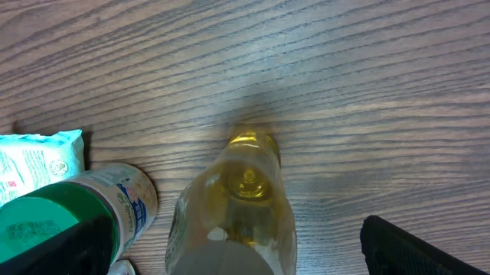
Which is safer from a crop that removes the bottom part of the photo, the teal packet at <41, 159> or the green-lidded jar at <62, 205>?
The teal packet
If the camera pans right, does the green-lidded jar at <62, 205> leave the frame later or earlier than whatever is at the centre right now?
Earlier
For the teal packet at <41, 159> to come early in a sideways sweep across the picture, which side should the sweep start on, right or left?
Left
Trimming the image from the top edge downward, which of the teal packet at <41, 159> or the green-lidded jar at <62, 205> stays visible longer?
The green-lidded jar
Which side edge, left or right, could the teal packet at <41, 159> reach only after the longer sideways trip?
Right
